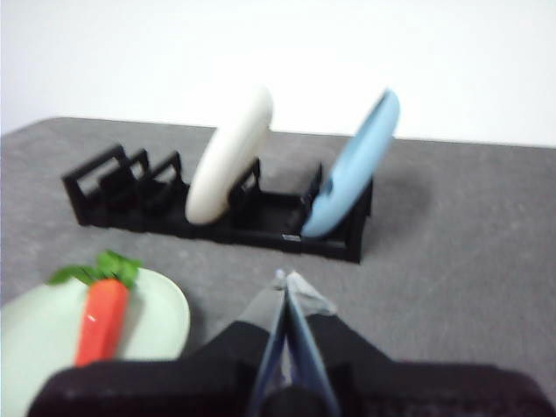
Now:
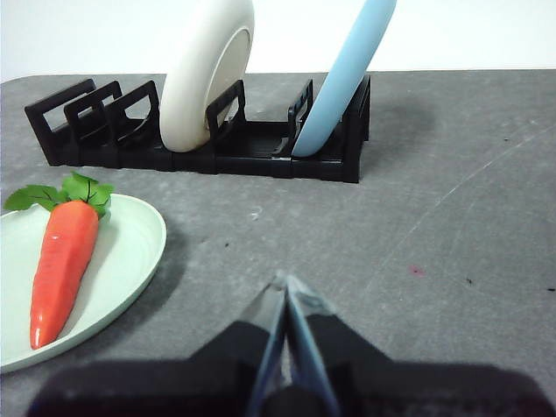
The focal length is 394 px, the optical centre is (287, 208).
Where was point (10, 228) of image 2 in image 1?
[49, 298]
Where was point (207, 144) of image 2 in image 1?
[225, 218]
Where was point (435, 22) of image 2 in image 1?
[436, 98]
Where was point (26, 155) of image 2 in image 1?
[56, 211]
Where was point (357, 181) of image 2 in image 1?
[358, 262]
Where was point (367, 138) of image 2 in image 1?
[369, 215]
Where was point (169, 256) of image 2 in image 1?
[189, 332]
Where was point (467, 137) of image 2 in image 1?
[459, 219]
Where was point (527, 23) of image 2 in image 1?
[521, 104]
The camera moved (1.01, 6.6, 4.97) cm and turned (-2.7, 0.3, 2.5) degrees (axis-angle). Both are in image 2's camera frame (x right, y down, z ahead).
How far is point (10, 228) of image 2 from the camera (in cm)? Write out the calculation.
Match in image 1: (49, 298)
Lens distortion: small
Corrected for the turn = (49, 298) rotated by (2.7, -0.3, -2.5) degrees = (52, 289)
Disparity in y = 289 - 228 = 61 px
Pixels from centre = 289 - 208 = 81 px
Depth = (focal length * move down - pixels from centre * move ahead) / disparity = (394 * 6.6 - 81 * 4.97) / 61 = (2600.4 - 402.57) / 61 = 2197.83 / 61 = 36.0 cm
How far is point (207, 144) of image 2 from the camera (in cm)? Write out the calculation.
Match in image 1: (225, 218)
Lens distortion: small
Corrected for the turn = (225, 218) rotated by (2.7, -0.3, -2.5) degrees = (223, 202)
Disparity in y = 202 - 144 = 58 px
Pixels from centre = 202 - 208 = -6 px
Depth = (focal length * move down - pixels from centre * move ahead) / disparity = (394 * 6.6 - (-6) * 4.97) / 58 = (2600.4 - (-29.82)) / 58 = 2630.22 / 58 = 45.3 cm
